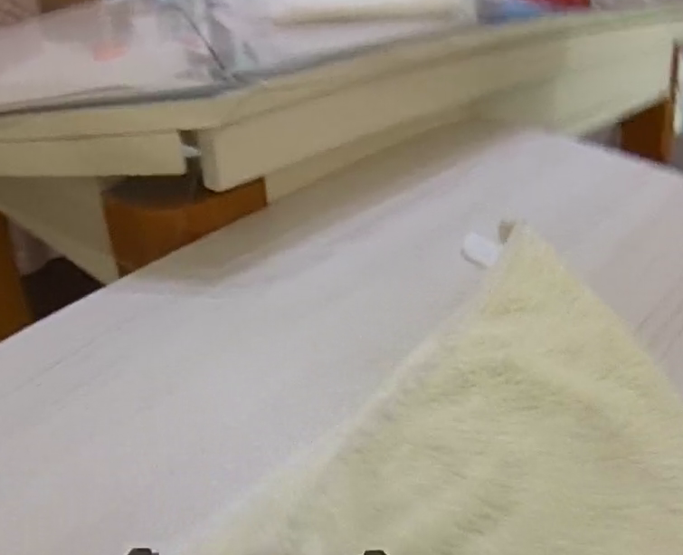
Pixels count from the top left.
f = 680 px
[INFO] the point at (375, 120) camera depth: 48.1 cm
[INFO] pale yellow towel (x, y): (507, 455)
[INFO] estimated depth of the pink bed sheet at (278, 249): Not visible
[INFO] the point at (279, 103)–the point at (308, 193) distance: 8.1 cm
